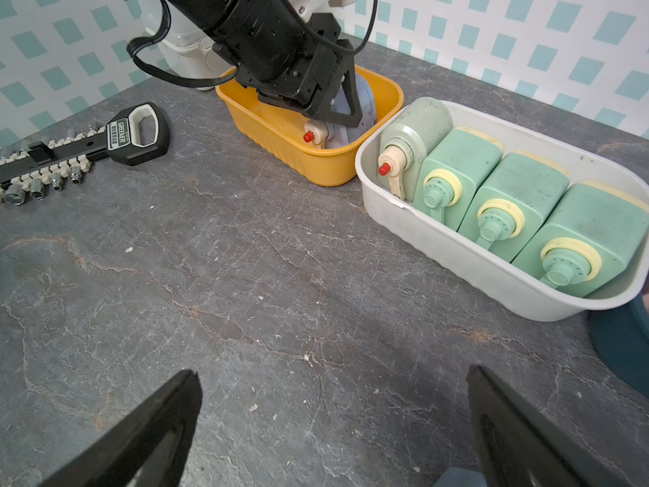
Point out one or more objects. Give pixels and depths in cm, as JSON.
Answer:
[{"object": "black handle", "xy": [52, 156], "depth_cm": 39.8}]

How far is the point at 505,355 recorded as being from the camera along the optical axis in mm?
235

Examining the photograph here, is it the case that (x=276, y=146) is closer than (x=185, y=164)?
Yes

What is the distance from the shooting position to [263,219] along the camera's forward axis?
13.02 inches

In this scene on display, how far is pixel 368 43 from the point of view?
1.808 ft

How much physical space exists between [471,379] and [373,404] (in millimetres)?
149

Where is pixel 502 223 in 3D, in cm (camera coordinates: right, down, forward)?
(14.9, -1.6, 22.3)

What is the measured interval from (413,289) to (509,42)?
43.9cm

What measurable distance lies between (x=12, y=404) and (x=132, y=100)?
45.2 centimetres

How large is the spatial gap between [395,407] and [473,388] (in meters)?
0.150

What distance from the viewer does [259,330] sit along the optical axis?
262 mm

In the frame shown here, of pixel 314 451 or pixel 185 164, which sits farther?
pixel 185 164

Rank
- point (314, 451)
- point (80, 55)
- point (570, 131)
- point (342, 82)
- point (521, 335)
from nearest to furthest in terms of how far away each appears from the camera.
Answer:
point (314, 451)
point (521, 335)
point (342, 82)
point (570, 131)
point (80, 55)

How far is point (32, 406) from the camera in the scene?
242 mm

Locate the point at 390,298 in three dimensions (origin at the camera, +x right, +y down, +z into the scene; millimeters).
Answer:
(65, 50, 269)

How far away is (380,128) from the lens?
30.6 cm

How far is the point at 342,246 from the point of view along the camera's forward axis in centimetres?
30.4

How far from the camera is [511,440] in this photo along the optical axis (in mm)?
74
